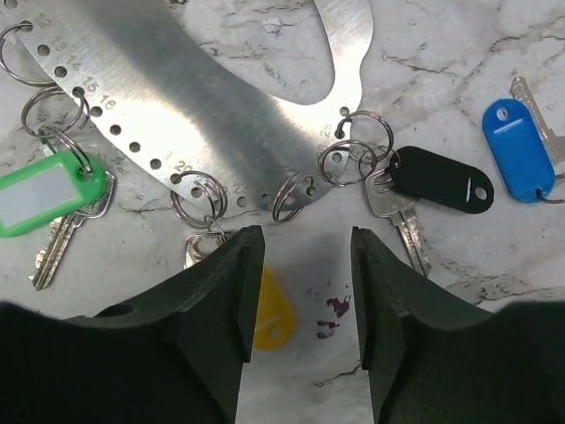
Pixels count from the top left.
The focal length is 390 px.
Question: Suppose the picture is shown in a mirror. Does the green-tagged key at pixel 54,187 then appear on the right?
Answer: yes

Question: Shifting my gaze from the green-tagged key at pixel 54,187 to the black-tagged key at pixel 432,177 in this shot, do my eyes move left or right?
Answer: right

Question: If a sideways scanning beam hits the blue-tagged key at pixel 518,150 after the black-tagged key at pixel 432,177, is it travelling toward the left or right?
Answer: right

Question: Should the camera pan left to bring the blue-tagged key at pixel 518,150 to the centre of the shot?
Answer: no

